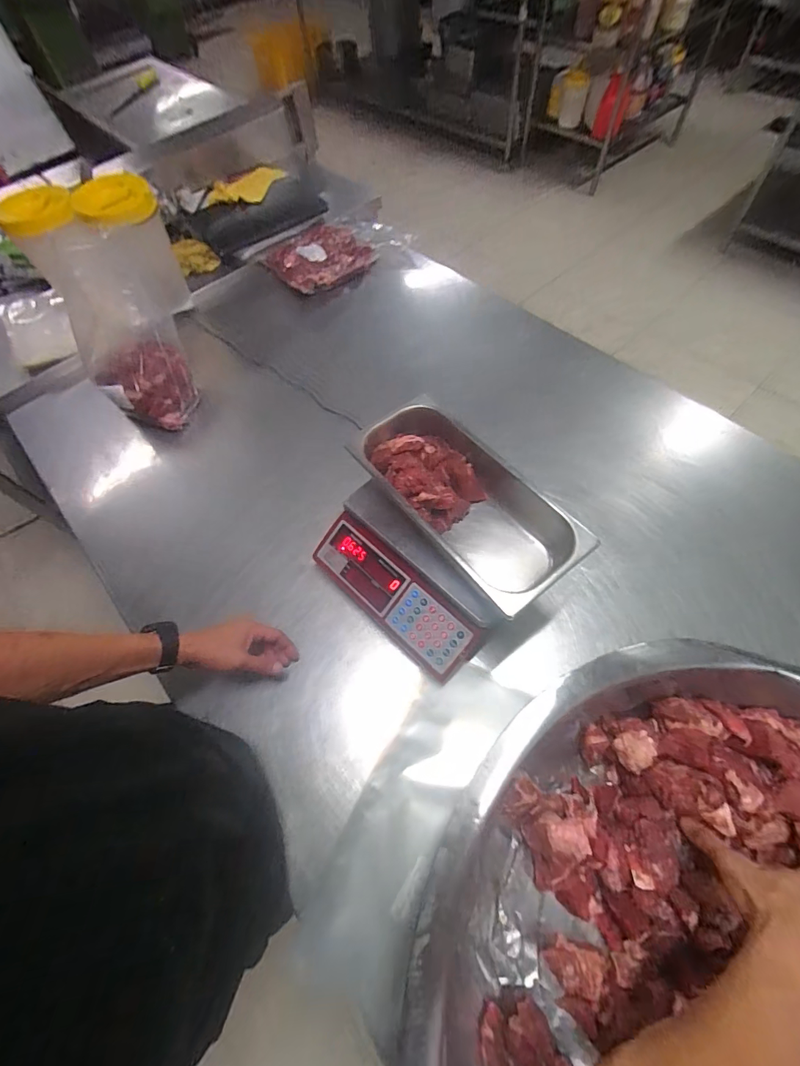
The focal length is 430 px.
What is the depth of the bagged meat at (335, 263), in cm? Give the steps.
Edge pixels: (259, 261), (409, 238)
Real span ≈ 41.6 cm
Apparent span = √((409 − 259)² + (261 − 238)²) = 152 px
Distance = focal length × real span / apparent span = 430 × 41.6 / 152 = 117.7 cm
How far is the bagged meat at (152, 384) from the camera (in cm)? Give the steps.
Edge pixels: (112, 357), (185, 427)
Real span ≈ 21.3 cm
Apparent span = √((185 − 112)² + (427 − 357)²) = 101 px
Distance = focal length × real span / apparent span = 430 × 21.3 / 101 = 90.7 cm
